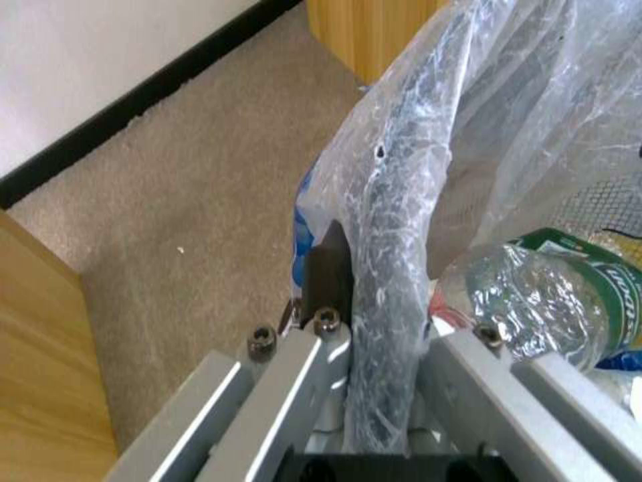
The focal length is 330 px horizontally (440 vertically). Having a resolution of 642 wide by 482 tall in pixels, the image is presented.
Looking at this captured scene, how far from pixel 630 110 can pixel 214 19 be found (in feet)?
2.680

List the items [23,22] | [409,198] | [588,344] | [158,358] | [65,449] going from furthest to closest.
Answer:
[23,22] → [158,358] → [65,449] → [588,344] → [409,198]

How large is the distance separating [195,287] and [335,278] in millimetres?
504

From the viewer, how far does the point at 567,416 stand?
69 mm

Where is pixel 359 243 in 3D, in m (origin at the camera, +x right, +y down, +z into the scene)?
(0.012, 0.000, 0.102)

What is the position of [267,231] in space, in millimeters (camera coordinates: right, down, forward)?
(-95, -14, 586)

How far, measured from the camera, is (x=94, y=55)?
66.4cm

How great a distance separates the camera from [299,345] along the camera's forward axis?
0.086 m

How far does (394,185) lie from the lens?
0.097 meters

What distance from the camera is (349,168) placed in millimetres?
112

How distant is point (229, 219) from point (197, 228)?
2.39 inches

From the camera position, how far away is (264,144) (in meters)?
0.678

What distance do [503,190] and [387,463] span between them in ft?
0.540

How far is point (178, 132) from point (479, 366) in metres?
0.769

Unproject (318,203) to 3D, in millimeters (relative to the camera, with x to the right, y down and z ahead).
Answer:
(-1, -11, 128)

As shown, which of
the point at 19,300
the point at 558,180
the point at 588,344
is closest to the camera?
the point at 588,344

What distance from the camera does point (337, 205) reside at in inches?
4.59

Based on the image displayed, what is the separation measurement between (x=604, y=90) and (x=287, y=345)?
18.1cm

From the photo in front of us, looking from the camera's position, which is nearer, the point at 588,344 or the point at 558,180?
the point at 588,344

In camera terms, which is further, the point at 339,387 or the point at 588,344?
the point at 588,344

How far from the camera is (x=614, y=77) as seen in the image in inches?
6.06

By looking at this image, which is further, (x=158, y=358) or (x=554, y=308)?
(x=158, y=358)

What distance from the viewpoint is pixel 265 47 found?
822mm
